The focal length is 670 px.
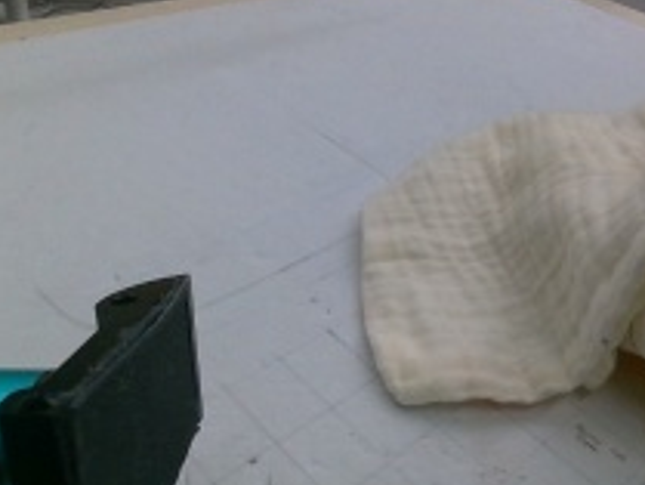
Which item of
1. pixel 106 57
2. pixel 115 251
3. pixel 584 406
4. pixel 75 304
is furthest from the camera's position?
pixel 106 57

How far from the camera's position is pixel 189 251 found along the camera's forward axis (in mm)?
242

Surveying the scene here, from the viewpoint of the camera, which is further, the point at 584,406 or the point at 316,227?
the point at 316,227

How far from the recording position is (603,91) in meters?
0.393

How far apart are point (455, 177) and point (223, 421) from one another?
13.9cm

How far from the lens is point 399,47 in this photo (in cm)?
41.5

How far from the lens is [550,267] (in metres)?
0.213

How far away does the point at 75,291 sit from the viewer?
0.729ft

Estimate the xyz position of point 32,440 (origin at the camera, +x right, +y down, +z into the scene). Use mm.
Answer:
(-28, 19, 66)

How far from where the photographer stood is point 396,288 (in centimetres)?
23.3

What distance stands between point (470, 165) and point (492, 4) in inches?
11.30

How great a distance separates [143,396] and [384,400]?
12.2 centimetres

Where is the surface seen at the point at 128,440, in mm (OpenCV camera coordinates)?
(-22, 23, 77)

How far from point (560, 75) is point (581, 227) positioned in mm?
240

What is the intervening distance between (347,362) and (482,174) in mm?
103

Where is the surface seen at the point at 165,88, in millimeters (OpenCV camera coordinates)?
(-77, -76, 343)

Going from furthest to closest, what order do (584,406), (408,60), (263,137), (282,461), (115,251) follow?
1. (408,60)
2. (263,137)
3. (115,251)
4. (584,406)
5. (282,461)

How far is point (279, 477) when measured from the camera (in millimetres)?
171

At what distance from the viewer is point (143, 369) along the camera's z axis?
0.083m

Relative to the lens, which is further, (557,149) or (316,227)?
(316,227)

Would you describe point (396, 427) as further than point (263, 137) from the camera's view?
No

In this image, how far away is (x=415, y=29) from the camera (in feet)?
1.456

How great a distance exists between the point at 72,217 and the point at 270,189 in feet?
0.247
